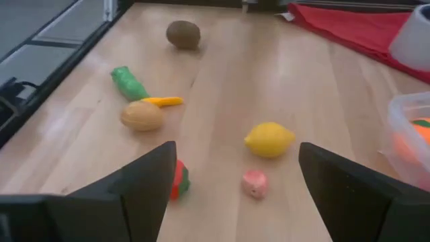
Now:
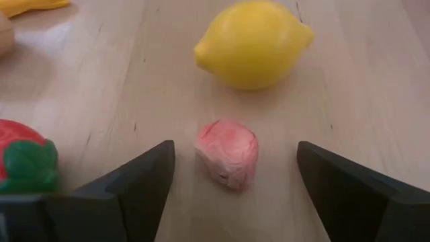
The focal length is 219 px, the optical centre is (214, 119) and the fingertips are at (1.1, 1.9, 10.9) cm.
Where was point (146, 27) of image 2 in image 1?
[218, 121]
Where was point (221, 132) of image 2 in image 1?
[253, 174]
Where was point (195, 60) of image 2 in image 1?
[244, 143]
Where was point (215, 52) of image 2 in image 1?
[253, 141]
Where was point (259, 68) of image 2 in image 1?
[270, 150]
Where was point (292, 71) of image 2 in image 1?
[286, 150]
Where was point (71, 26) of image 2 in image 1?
[183, 115]
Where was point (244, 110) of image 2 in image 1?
[263, 165]
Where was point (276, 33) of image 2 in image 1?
[278, 137]
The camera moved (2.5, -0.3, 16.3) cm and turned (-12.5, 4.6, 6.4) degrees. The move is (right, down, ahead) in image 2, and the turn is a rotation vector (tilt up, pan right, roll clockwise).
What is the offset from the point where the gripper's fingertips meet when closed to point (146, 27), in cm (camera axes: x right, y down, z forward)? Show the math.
Match in image 1: (218, 121)
Lens distortion: small
Without the rotation = (218, 121) rotated by (12.5, -4.6, -6.4) degrees = (198, 73)
Shift in x = 198 − 146 = 52 px
Pixels from centre = 198 − 214 = -16 px
Depth = (focal length × move right − pixels from centre × move ahead) ÷ shift = (219 × 2.5 − (-16) × 16.3) ÷ 52 = (547.5 − (-260.8)) ÷ 52 = 808.3 ÷ 52 = 15.5 cm
Right of the camera = (x − centre x) × depth ÷ focal length = (146 − 214) × 15.5 ÷ 219 = -4.8 cm
Down from the camera = (y − centre y) × depth ÷ focal length = (27 − 119) × 15.5 ÷ 219 = -6.5 cm
From the fingertips = (right, down, depth) − fingertips = (-4.8, -6.5, 15.5) − (1.1, 1.9, 10.9) = (-5.9, -8.4, 4.6) cm
Between the fingers? no
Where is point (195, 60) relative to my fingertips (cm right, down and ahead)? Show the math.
Match in image 1: (244, 143)
Lens distortion: small
Without the rotation = (244, 143) rotated by (12.5, -4.6, -6.4) degrees = (226, 93)
Shift in y = 93 − 60 = 33 px
Pixels from centre = 93 − 119 = -26 px
Depth = (focal length × move down − pixels from centre × move ahead) ÷ shift = (219 × (-0.3) − (-26) × 16.3) ÷ 33 = (-65.7 − (-423.8)) ÷ 33 = 358.1 ÷ 33 = 10.9 cm
Right of the camera = (x − centre x) × depth ÷ focal length = (195 − 214) × 10.9 ÷ 219 = -0.9 cm
Down from the camera = (y − centre y) × depth ÷ focal length = (60 − 119) × 10.9 ÷ 219 = -2.9 cm
From the fingertips = (right, down, depth) − fingertips = (-0.9, -2.9, 10.9) − (1.1, 1.9, 10.9) = (-2.0, -4.8, 0.0) cm
Between the fingers? no
